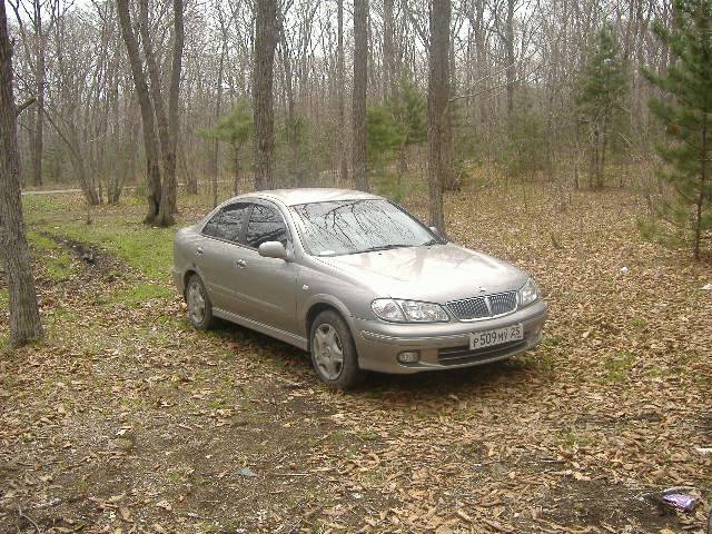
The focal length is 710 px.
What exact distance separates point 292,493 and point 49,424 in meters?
2.28

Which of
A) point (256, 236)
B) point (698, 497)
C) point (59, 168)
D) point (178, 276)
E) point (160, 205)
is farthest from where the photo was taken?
point (59, 168)

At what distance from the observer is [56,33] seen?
29109 millimetres

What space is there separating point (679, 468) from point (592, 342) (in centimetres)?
281

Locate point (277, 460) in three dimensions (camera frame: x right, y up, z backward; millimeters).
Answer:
(-505, -1242, -4551)

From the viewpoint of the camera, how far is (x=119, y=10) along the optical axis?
1805 cm

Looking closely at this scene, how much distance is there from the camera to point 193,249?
7.96m

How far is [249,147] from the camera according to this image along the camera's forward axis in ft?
84.9

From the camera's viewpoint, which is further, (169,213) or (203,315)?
(169,213)

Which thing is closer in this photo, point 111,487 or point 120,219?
point 111,487

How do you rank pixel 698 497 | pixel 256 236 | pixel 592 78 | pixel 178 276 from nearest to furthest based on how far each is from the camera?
pixel 698 497, pixel 256 236, pixel 178 276, pixel 592 78

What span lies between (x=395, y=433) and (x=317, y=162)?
1903 centimetres

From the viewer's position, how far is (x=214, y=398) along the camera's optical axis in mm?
5773

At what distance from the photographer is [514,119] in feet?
79.4

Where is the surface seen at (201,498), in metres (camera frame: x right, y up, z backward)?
(-0.89, -1.33, -4.06)

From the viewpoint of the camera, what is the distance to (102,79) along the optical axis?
116ft

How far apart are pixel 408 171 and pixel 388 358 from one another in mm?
21121

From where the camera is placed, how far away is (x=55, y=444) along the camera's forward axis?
4918 mm

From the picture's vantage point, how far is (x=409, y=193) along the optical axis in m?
21.6

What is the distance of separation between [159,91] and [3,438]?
15716mm

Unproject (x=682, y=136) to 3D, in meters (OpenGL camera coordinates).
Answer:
(4.54, 1.82, -9.84)

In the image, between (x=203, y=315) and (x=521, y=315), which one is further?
(x=203, y=315)

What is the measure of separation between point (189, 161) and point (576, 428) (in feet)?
114
